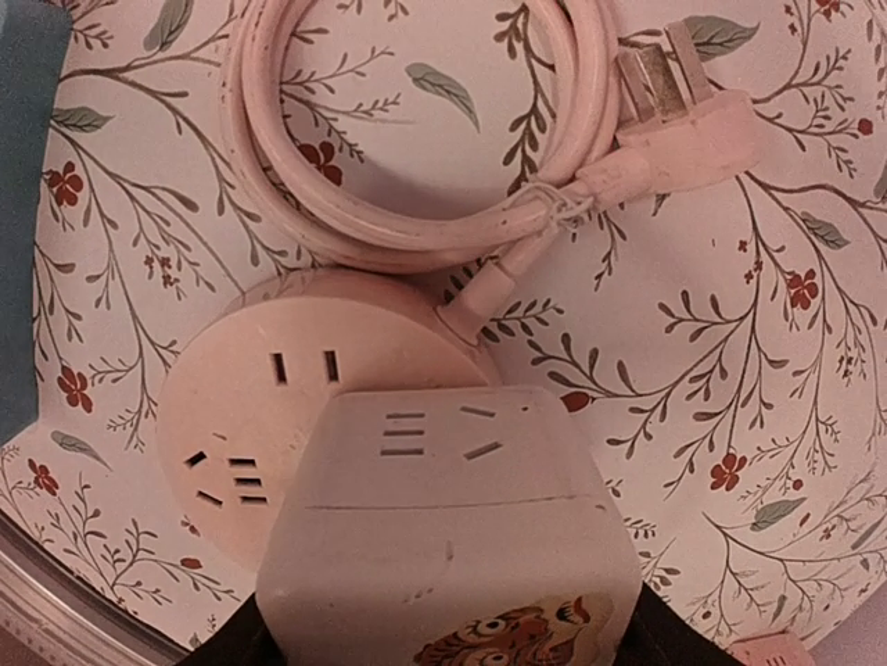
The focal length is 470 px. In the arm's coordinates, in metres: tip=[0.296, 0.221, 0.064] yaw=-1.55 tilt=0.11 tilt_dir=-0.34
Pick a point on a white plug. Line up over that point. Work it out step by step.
White plug: at (451, 533)
Spot straight below the gripper: (442, 441)
Gap right in the picture ≈ 0.000 m
Gap up in the picture ≈ 0.034 m (as if seen from straight overhead; perspective puts the point's pixel below the landing spot)
Picture right, in the arm's axes = (cos(yaw), sin(yaw)) = (cos(-1.55), sin(-1.55)) = (0.021, -1.000)
Picture up, in the arm's axes = (-sin(yaw), cos(yaw)) = (1.000, 0.021)
Move = gap right · picture right + gap up · picture up = 0.000 · (0.021, -1.000) + 0.034 · (1.000, 0.021) = (0.034, 0.001) m
Goal = tip + move = (0.296, 0.221) + (0.034, 0.001) = (0.330, 0.222) m
Distance to move = √(0.034² + 0.001²) = 0.034 m
Lined up to begin with (within 0.02 m)? 0.034 ≥ 0.02, so no
